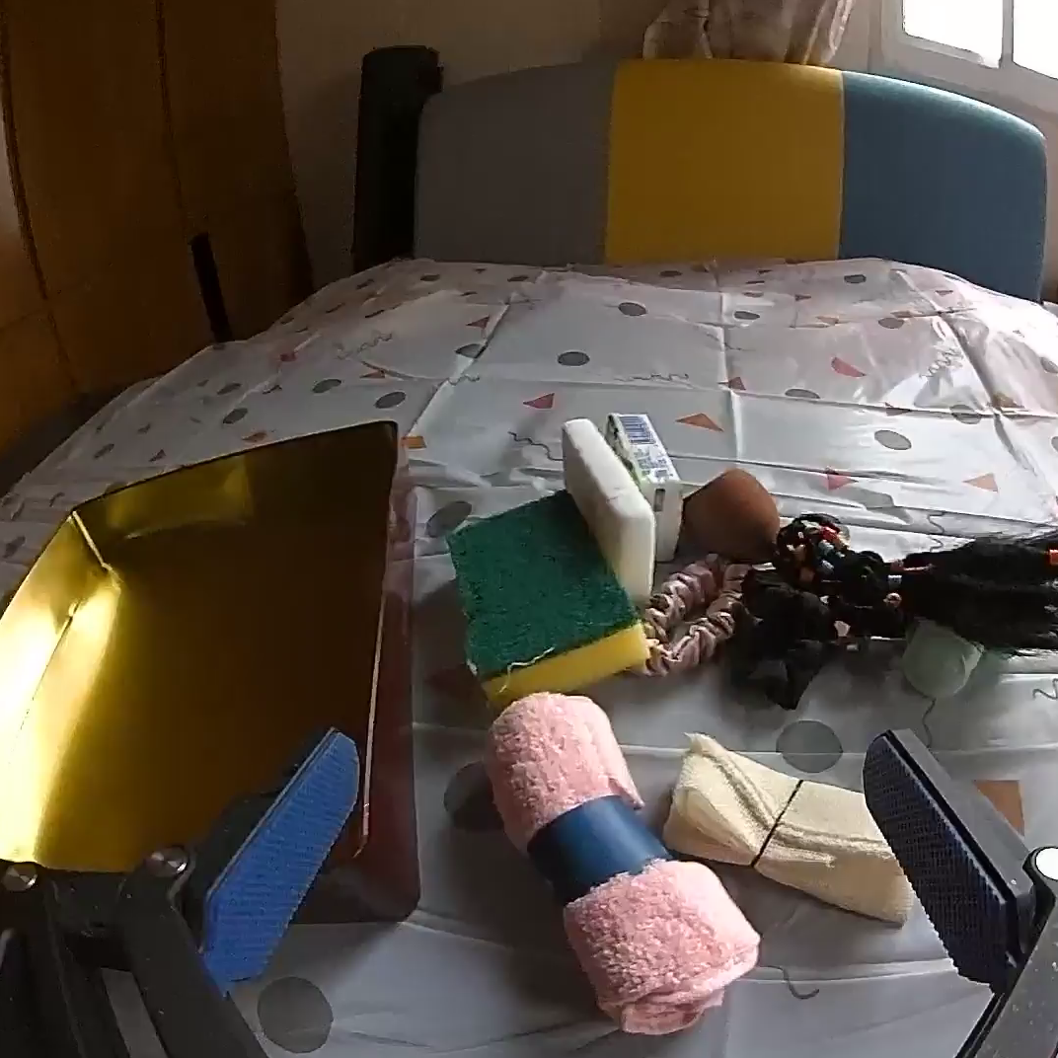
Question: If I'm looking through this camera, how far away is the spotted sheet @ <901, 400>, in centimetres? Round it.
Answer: approximately 48 cm

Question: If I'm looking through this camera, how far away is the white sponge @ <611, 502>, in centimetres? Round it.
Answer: approximately 27 cm

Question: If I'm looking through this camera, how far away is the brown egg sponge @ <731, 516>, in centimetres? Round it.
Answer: approximately 31 cm

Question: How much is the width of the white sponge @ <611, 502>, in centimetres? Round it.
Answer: approximately 3 cm

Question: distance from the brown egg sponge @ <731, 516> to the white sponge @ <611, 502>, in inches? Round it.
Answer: approximately 3 in

